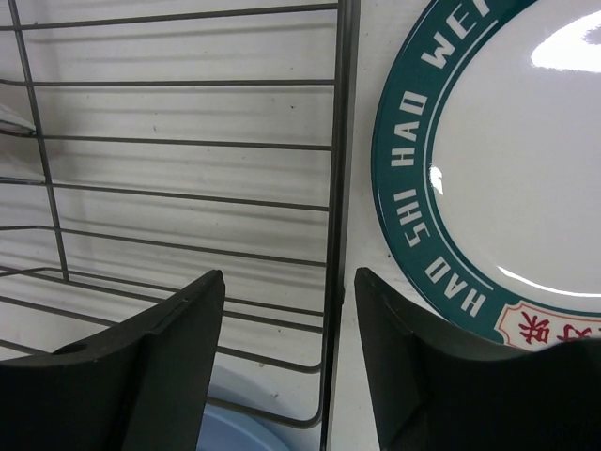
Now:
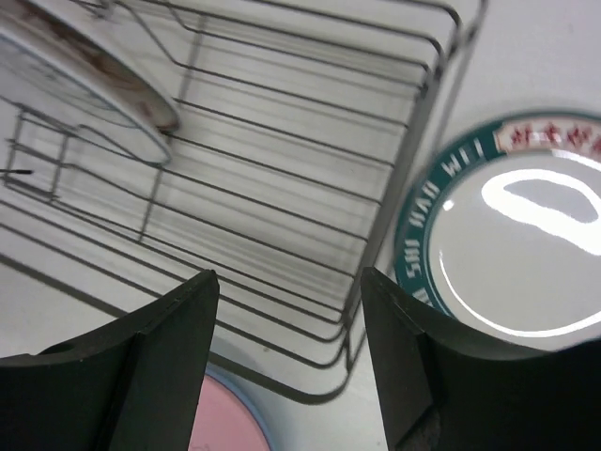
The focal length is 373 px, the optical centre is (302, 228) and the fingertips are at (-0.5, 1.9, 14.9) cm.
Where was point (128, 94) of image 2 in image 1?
out of view
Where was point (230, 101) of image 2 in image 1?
[104, 57]
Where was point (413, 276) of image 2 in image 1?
[418, 243]
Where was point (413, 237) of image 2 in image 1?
[405, 185]
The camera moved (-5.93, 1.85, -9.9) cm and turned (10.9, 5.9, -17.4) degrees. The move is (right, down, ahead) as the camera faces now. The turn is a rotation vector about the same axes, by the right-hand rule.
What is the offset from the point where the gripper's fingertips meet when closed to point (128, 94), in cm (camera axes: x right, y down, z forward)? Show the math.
Same point in image 1: out of view, so can't triangulate
Depth by eye ≈ 25.3 cm
Right of the camera = (x − centre x) × depth ÷ focal length = (128 − 302) × 25.3 ÷ 373 = -11.8 cm
Down from the camera = (y − centre y) × depth ÷ focal length = (94 − 228) × 25.3 ÷ 373 = -9.1 cm
From the fingertips = (right, down, depth) − fingertips = (-11.8, -9.1, 25.3) − (-0.5, 1.9, 14.9) = (-11.3, -11.0, 10.4) cm
Would closing now pinch that exact spot? no
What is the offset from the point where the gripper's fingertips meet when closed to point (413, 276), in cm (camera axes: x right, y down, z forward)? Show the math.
Same point in image 1: (418, 243)
Lens distortion: small
Corrected for the turn = (418, 243) rotated by (-10.9, -5.9, 17.4) degrees = (360, 342)
Disparity in y = 342 − 276 = 66 px
Pixels from centre = 342 − 228 = 114 px
Depth = (focal length × move down − pixels from centre × move ahead) ÷ disparity = (373 × 1.85 − 114 × (-9.9)) ÷ 66 = (690.05 − (-1128.6)) ÷ 66 = 1818.65 ÷ 66 = 27.6 cm
Right of the camera = (x − centre x) × depth ÷ focal length = (413 − 302) × 27.6 ÷ 373 = 8.2 cm
Down from the camera = (y − centre y) × depth ÷ focal length = (276 − 228) × 27.6 ÷ 373 = 3.6 cm
From the fingertips = (right, down, depth) − fingertips = (8.2, 3.6, 27.6) − (-0.5, 1.9, 14.9) = (8.7, 1.7, 12.7) cm
Would closing now pinch that exact spot? no
